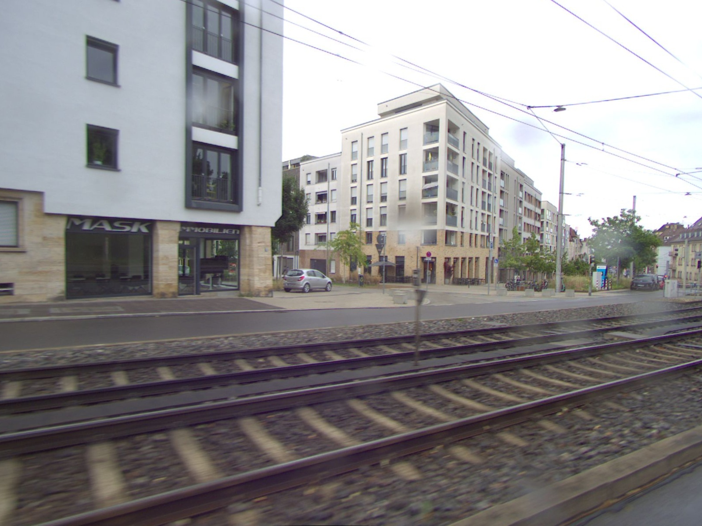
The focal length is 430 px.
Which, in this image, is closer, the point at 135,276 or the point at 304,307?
the point at 304,307

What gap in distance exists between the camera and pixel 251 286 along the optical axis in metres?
20.7

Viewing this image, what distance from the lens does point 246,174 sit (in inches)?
800

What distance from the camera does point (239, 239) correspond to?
20.7 meters

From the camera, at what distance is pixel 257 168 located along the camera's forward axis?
819 inches

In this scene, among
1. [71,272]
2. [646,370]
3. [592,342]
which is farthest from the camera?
[71,272]

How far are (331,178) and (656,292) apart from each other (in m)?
42.3

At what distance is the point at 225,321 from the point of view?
37.9 feet

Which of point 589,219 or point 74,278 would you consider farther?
point 589,219

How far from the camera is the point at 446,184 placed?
48.8 m

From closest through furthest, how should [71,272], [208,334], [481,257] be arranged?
1. [208,334]
2. [71,272]
3. [481,257]

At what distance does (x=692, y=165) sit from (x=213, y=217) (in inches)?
768

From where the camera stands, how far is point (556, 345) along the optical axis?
879 centimetres

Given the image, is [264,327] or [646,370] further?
[264,327]

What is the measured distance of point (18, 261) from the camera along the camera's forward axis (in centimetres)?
1409

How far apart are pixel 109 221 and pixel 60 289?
3.04 m

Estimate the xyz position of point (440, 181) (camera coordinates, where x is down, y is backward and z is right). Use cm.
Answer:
(-841, -4718, 953)

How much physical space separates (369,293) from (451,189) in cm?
2985

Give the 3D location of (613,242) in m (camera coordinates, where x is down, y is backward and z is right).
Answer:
(-2.26, -50.50, 29.59)

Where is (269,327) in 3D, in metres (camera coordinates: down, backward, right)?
(1.50, -10.43, -2.00)

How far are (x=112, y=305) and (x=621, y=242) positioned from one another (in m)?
51.4

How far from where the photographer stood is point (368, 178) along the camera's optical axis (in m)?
54.9

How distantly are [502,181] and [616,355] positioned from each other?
67831 millimetres
